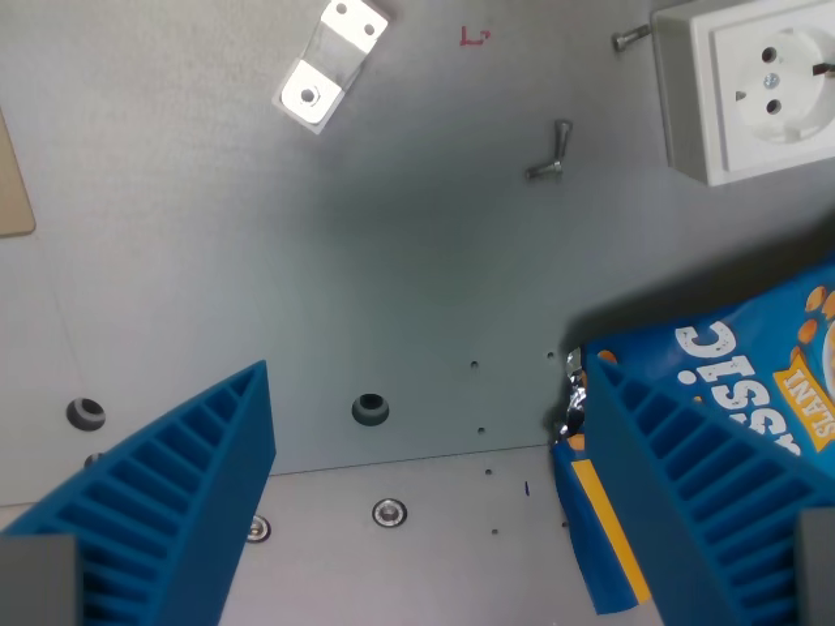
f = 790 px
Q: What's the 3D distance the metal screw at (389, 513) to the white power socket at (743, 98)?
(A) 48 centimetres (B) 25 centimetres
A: (B) 25 centimetres
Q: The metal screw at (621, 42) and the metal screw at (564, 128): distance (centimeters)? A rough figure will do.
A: 4 centimetres
